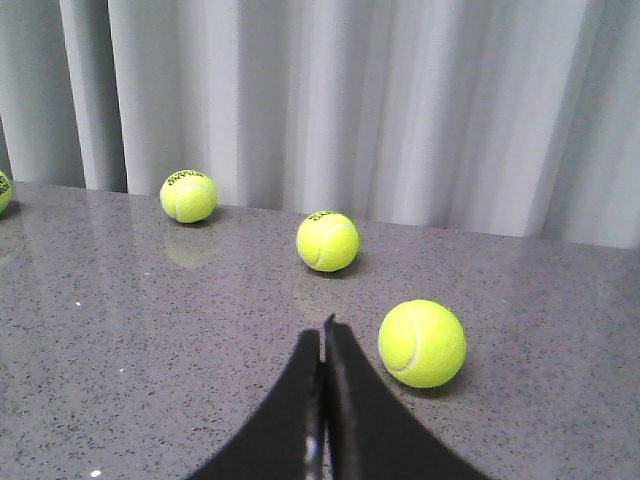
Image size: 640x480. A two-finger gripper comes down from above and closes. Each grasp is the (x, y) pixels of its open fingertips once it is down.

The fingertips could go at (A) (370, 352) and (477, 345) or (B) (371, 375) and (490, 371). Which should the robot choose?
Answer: A

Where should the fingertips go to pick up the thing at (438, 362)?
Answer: [[365, 346], [478, 348]]

